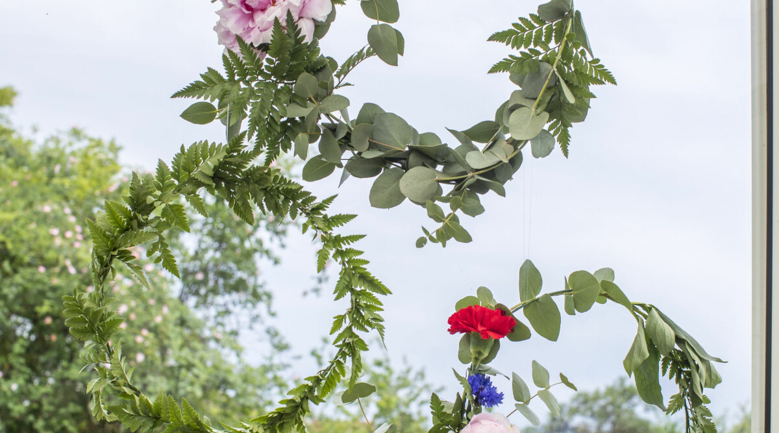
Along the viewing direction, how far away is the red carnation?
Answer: Roughly 61.0 centimeters
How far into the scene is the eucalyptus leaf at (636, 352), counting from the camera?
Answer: Roughly 59.6 centimeters
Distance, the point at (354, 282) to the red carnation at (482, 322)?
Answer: Roughly 12.4 centimeters
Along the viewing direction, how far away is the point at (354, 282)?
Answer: Roughly 63.2 centimeters
